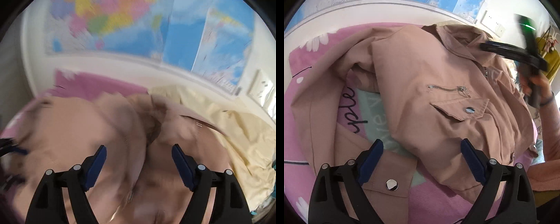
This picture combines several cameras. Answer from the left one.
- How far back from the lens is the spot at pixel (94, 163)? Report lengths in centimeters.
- Approximately 7.6cm.
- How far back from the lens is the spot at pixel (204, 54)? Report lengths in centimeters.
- Approximately 19.8cm.
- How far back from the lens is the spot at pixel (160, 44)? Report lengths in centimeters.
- Approximately 23.6cm.
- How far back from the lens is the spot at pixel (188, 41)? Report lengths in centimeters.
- Approximately 19.5cm.
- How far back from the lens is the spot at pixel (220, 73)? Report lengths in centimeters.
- Approximately 21.4cm.
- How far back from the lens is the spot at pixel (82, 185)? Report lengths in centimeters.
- Approximately 5.2cm.
